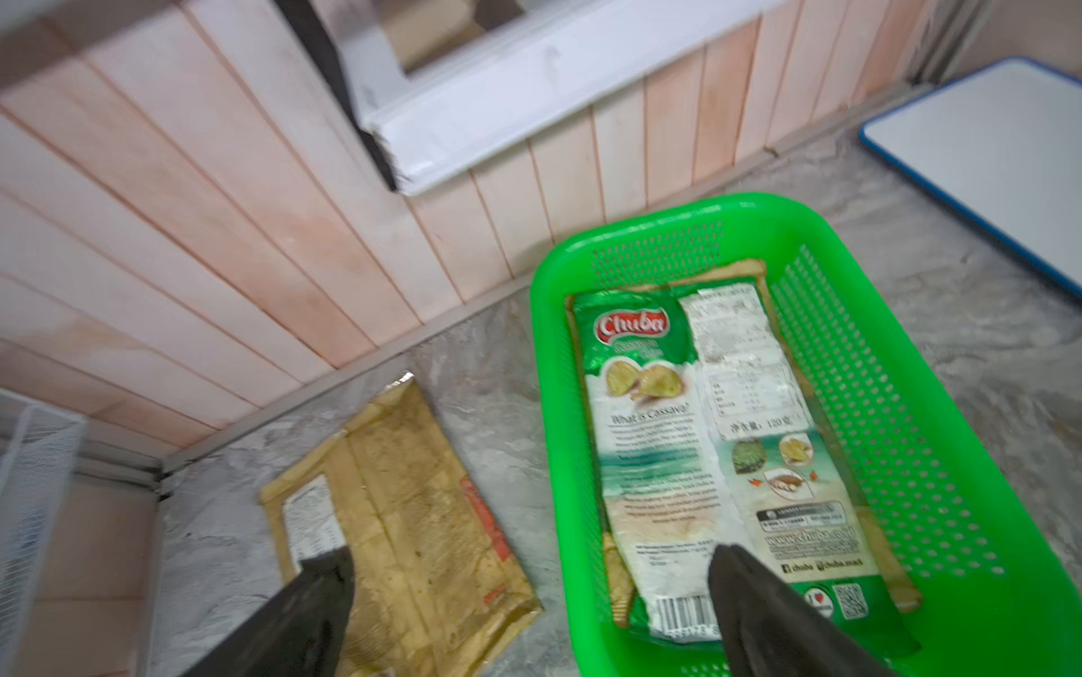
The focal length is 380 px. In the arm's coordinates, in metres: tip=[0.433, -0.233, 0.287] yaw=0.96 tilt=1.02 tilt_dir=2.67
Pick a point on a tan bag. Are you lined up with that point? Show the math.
Tan bag: pixel (755, 269)
Going straight down, the gripper lands at: (599, 575)
Gap right in the picture ≈ 0.174 m
Gap up in the picture ≈ 0.244 m
Picture right, in the arm's axes = (cos(yaw), sin(yaw)) = (cos(0.96), sin(0.96)) = (0.574, 0.819)
Picture up, in the arm's axes = (-sin(yaw), cos(yaw)) = (-0.819, 0.574)
Move = gap right × picture right + gap up × picture up = 0.174 × (0.574, 0.819) + 0.244 × (-0.819, 0.574) = (-0.100, 0.283) m
Target = tip + move = (0.433, -0.233) + (-0.100, 0.283) = (0.333, 0.050) m
Length of the move = √((-0.100)² + 0.283²) = 0.300 m
Lined up (within 0.02 m)? 0.300 ≥ 0.02, so no
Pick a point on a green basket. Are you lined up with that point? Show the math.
Green basket: pixel (673, 216)
Going straight down, the gripper lands at: (599, 575)
Gap right in the picture ≈ 0.098 m
Gap up in the picture ≈ 0.276 m
Picture right, in the arm's axes = (cos(yaw), sin(yaw)) = (cos(0.96), sin(0.96)) = (0.574, 0.819)
Picture up, in the arm's axes = (-sin(yaw), cos(yaw)) = (-0.819, 0.574)
Move = gap right × picture right + gap up × picture up = 0.098 × (0.574, 0.819) + 0.276 × (-0.819, 0.574) = (-0.170, 0.239) m
Target = tip + move = (0.433, -0.233) + (-0.170, 0.239) = (0.263, 0.006) m
Length of the move = √((-0.170)² + 0.239²) = 0.293 m
Lined up (within 0.02 m)? 0.293 ≥ 0.02, so no
